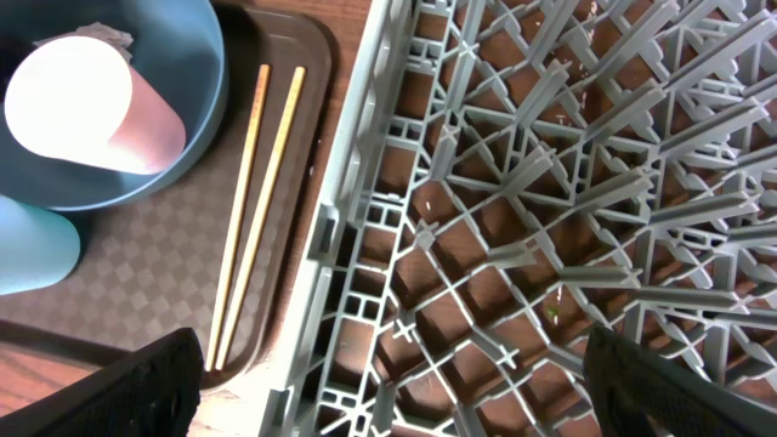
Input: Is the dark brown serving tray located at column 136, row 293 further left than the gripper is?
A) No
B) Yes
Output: B
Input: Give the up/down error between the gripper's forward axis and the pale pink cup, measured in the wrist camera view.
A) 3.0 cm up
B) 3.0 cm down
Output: A
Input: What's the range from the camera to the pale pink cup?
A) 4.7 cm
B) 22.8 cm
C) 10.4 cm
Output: B
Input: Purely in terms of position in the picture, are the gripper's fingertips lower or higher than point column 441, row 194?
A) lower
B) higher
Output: A
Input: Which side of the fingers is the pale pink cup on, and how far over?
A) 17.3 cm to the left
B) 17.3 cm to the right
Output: A
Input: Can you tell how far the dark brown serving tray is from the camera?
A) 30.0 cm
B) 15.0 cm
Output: A
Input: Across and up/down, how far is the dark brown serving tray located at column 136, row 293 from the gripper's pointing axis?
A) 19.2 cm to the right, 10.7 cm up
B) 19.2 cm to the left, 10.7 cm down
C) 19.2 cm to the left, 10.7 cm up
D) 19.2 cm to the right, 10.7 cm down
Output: B
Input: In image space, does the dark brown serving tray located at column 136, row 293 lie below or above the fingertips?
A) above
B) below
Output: A
